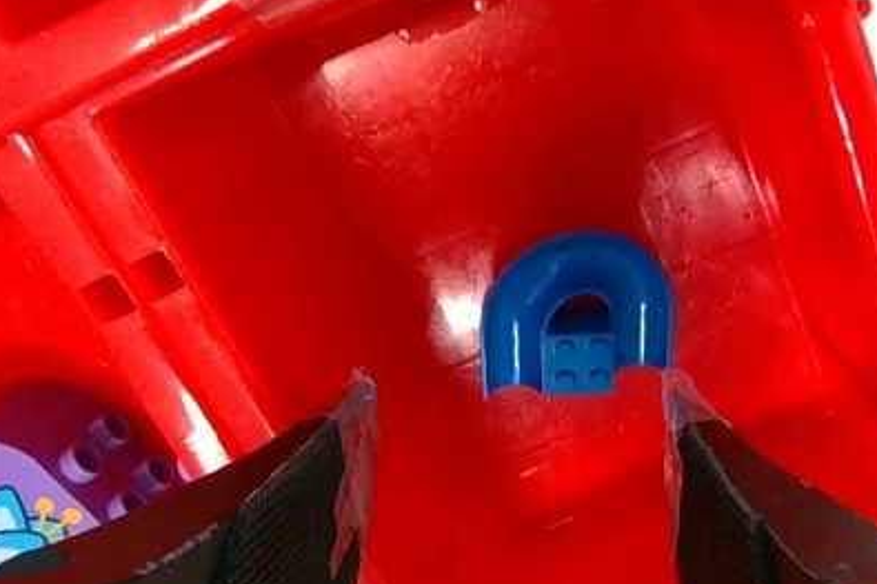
Does the blue rounded arch lego at column 578, row 311 fit in 0.72 inches of space side to side? Answer yes or no.
No
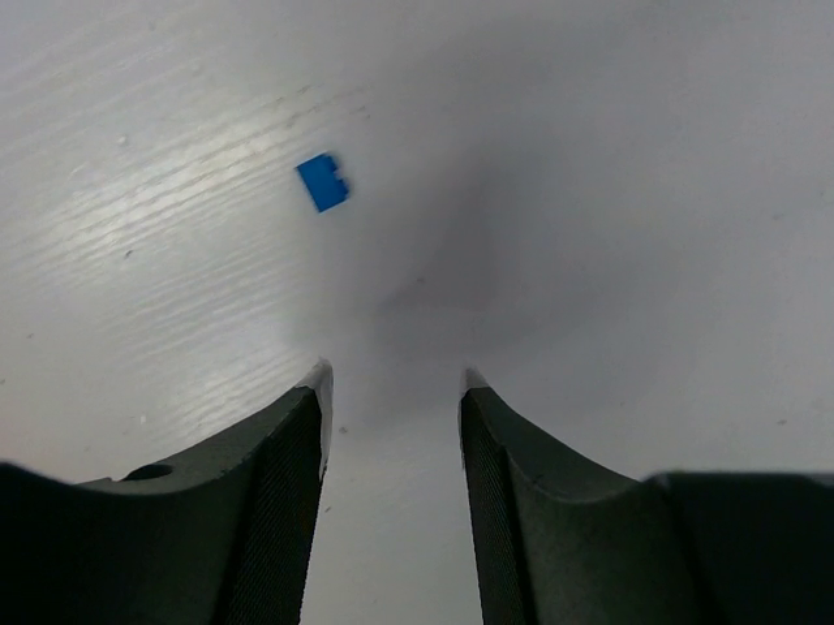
Does the tiny blue lego at column 329, row 189 fit in 0.8 inches of space side to side? Answer yes or no.
Yes
